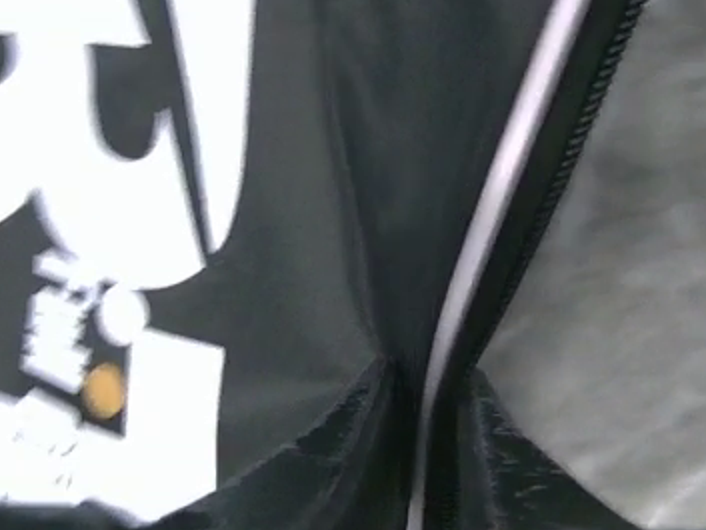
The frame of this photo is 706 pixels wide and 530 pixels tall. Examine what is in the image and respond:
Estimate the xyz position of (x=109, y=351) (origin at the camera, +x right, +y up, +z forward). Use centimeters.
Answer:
(-6.5, -2.4, 22.3)

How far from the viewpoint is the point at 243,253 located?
0.21 metres

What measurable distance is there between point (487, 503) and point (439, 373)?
0.196 feet

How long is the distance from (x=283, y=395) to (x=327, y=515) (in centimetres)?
13.0

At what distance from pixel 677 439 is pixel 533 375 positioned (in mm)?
44

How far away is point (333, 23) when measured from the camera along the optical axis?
18.8 centimetres

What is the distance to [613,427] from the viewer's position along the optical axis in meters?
0.21

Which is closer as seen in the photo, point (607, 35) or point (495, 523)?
point (495, 523)

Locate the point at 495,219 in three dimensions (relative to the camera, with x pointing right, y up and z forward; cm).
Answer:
(2.5, 0.8, 13.8)

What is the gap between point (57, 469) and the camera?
23.4cm

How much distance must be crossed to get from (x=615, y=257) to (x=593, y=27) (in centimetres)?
8.8

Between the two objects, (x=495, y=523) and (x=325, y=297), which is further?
(x=325, y=297)

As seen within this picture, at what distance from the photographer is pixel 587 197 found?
0.20 meters

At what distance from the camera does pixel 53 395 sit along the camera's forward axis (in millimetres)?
230

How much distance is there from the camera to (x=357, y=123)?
188 mm

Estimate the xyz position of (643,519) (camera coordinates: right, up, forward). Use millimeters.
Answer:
(83, -73, 214)

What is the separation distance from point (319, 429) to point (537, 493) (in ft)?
0.11

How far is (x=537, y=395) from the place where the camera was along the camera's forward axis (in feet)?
0.69

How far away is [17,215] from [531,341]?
5.56 inches

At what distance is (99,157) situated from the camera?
0.696ft

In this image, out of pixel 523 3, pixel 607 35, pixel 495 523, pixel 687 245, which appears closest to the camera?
pixel 495 523

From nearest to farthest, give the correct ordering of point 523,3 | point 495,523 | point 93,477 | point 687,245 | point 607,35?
point 495,523
point 607,35
point 523,3
point 687,245
point 93,477

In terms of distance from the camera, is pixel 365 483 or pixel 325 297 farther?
pixel 325 297
